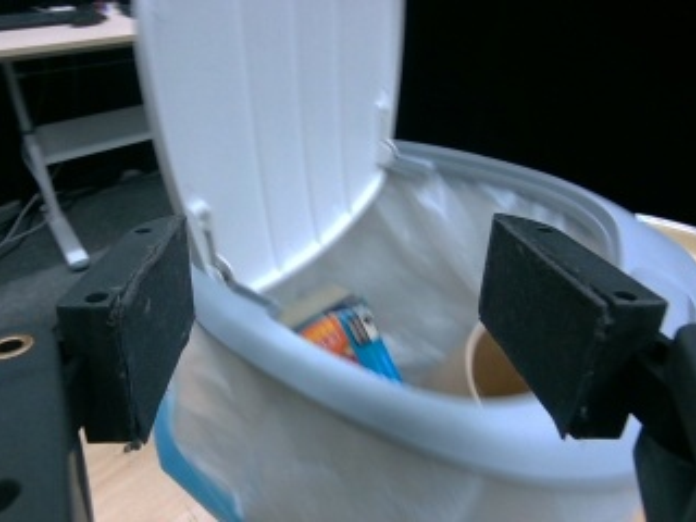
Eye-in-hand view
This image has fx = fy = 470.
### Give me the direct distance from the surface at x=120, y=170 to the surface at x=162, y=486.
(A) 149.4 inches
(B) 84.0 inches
B

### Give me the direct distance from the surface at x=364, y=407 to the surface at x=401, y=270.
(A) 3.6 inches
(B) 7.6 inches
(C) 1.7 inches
B

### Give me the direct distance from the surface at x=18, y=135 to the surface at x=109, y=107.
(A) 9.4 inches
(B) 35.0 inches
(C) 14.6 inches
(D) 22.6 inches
C

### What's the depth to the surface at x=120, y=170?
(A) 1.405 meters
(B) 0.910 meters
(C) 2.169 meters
C

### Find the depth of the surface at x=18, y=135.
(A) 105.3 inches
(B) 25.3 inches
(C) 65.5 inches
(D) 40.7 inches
C

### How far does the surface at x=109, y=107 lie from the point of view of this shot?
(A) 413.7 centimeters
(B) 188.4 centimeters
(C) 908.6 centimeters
B

